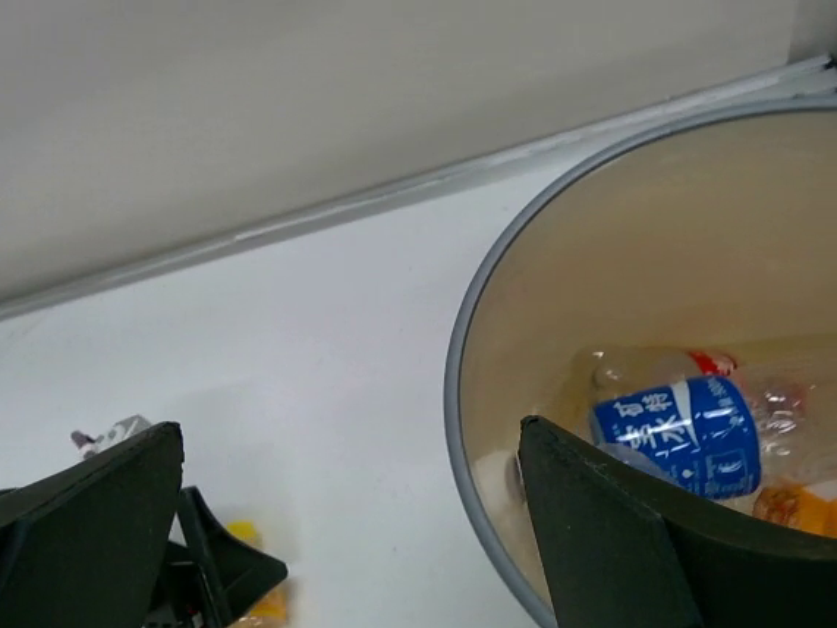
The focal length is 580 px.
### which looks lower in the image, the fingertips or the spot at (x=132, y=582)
the spot at (x=132, y=582)

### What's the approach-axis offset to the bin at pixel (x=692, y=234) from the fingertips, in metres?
0.147

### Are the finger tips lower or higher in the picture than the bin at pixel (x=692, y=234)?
lower

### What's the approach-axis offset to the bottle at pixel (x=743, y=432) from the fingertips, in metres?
0.069

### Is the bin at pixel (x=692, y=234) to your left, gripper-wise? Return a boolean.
false

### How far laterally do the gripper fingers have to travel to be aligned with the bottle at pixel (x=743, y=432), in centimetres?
18.7 to the right

